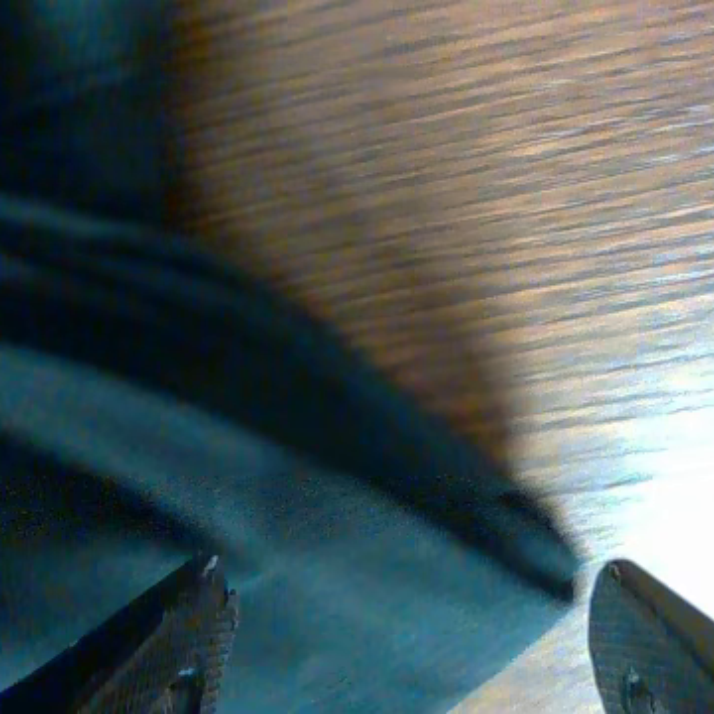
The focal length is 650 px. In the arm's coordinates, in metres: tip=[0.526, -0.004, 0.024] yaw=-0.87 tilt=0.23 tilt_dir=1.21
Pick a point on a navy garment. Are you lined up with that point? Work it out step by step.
Navy garment: pixel (78, 415)
Where the gripper would land: (422, 519)
Gap right in the picture ~ -0.064 m
Gap up in the picture ~ 0.017 m
Picture right, in the arm's axes = (cos(yaw), sin(yaw)) = (cos(-0.87), sin(-0.87)) = (0.645, -0.764)
Picture up, in the arm's axes = (-sin(yaw), cos(yaw)) = (0.764, 0.645)
Move = gap right * picture right + gap up * picture up = -0.064 * (0.645, -0.764) + 0.017 * (0.764, 0.645) = (-0.028, 0.060) m
Target = tip + move = (0.526, -0.004) + (-0.028, 0.060) = (0.498, 0.056) m
Distance to move = sqrt((-0.028)**2 + 0.060**2) = 0.066 m
Lined up (within 0.02 m)? 0.066 >= 0.02, so no
